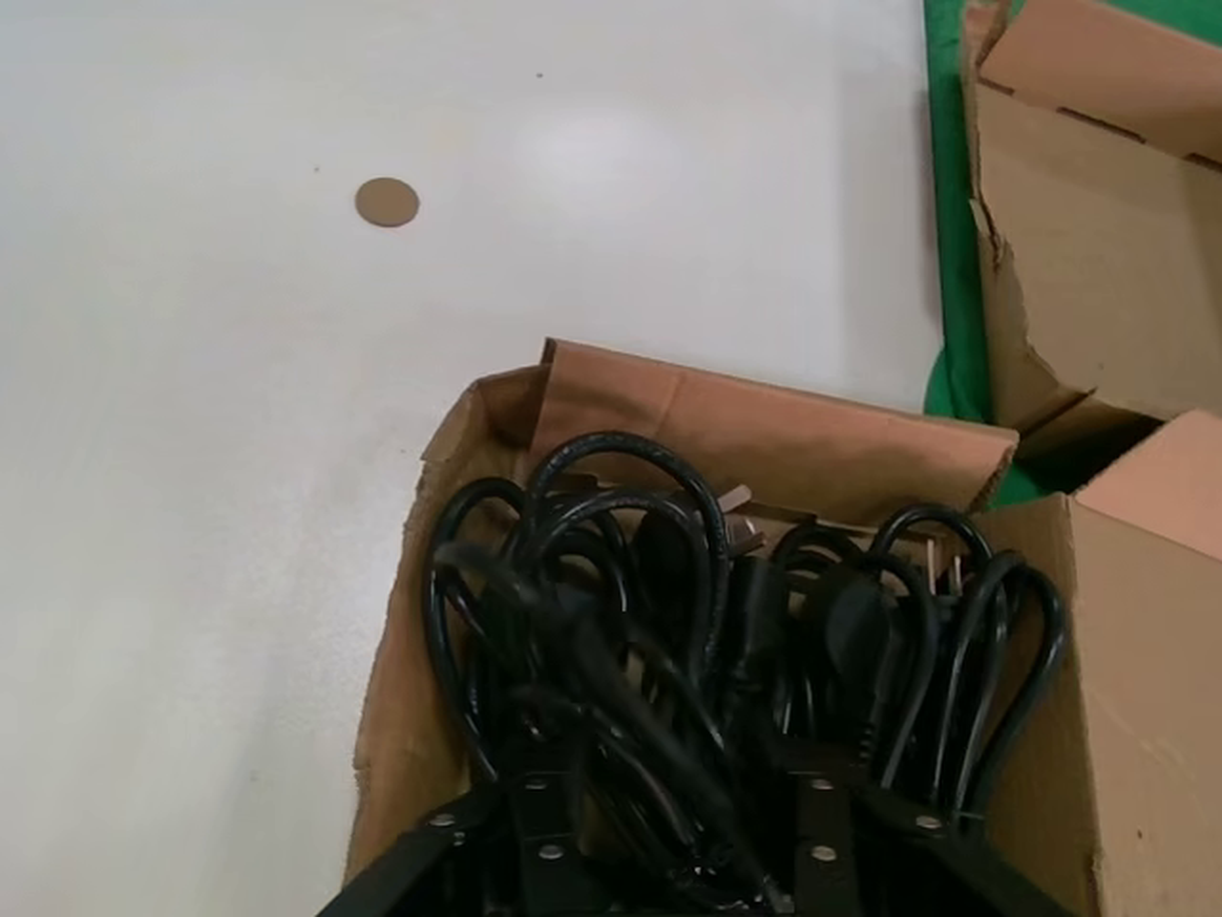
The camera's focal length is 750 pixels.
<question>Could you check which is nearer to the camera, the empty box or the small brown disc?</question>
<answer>the small brown disc</answer>
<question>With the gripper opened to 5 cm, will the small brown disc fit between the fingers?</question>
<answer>yes</answer>
